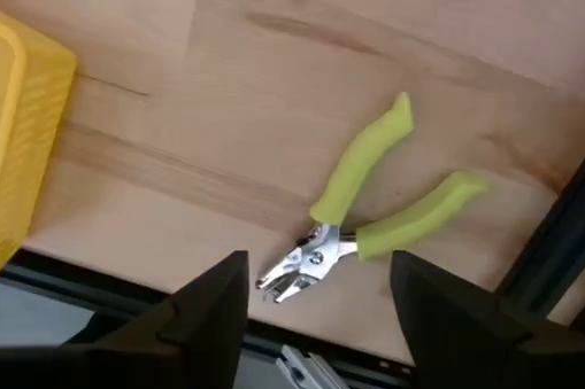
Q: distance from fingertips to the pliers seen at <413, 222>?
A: The gap is 9.3 centimeters.
